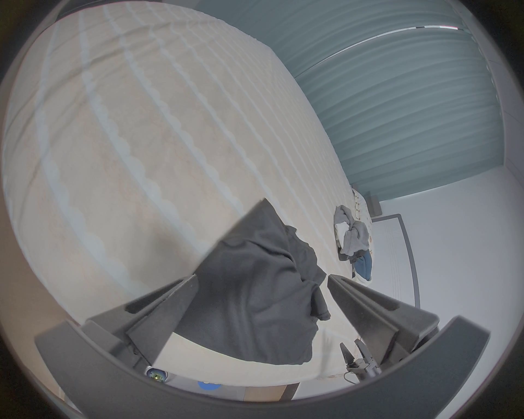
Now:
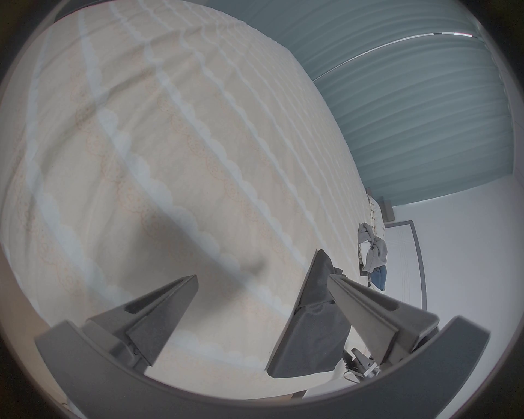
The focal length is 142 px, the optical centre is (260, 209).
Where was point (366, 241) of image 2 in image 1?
[343, 223]
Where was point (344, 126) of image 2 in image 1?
[327, 120]
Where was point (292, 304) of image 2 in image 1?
[211, 244]
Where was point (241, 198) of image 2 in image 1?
[162, 124]
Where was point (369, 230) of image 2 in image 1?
[348, 213]
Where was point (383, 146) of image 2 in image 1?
[367, 139]
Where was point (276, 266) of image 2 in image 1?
[189, 190]
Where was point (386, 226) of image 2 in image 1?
[372, 220]
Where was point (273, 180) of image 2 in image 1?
[205, 121]
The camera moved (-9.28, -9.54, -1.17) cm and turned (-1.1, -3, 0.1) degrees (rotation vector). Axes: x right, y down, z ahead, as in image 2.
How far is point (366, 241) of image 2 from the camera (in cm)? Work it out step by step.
Match in image 1: (343, 223)
Lens distortion: too large to triangulate
Depth by eye ~ 52.1 cm
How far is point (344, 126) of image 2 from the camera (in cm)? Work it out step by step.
Match in image 1: (327, 120)
Lens distortion: too large to triangulate
Depth by eye ~ 113.6 cm
